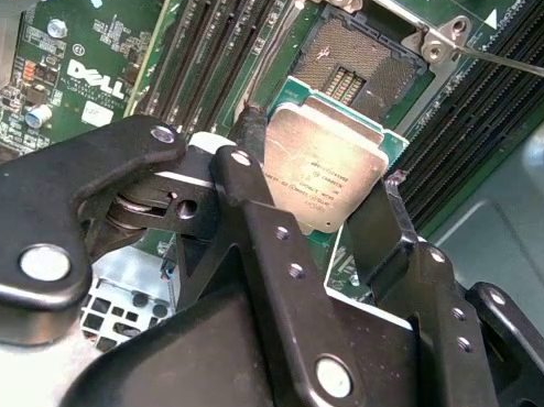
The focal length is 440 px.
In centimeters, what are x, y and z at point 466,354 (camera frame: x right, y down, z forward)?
(3.7, 2.9, 8.2)

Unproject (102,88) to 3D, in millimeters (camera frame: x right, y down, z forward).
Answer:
(-78, -53, 201)

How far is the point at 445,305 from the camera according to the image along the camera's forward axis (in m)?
0.094

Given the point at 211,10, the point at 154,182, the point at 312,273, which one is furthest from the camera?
the point at 211,10

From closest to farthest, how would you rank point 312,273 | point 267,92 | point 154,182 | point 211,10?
point 312,273 → point 154,182 → point 211,10 → point 267,92

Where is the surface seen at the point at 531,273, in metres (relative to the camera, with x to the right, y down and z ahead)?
(0.106, 0.029, 0.176)

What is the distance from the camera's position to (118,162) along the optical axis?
86 millimetres

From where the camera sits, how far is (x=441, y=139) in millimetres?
205

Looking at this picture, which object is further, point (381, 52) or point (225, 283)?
point (381, 52)

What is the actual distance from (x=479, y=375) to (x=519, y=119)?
157 millimetres

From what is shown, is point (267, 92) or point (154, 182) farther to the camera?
point (267, 92)

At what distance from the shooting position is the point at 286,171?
14.3cm

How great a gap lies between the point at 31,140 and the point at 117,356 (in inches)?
7.77

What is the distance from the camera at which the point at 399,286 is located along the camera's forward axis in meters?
0.114

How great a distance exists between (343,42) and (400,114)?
0.149 ft

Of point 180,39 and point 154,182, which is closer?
point 154,182

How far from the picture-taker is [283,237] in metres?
0.085

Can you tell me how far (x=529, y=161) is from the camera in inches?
7.95

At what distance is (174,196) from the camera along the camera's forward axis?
10.2 cm

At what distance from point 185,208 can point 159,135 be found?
1.8 cm

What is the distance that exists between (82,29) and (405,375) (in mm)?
184

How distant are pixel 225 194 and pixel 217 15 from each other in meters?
0.111

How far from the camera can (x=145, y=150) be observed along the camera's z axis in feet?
0.307
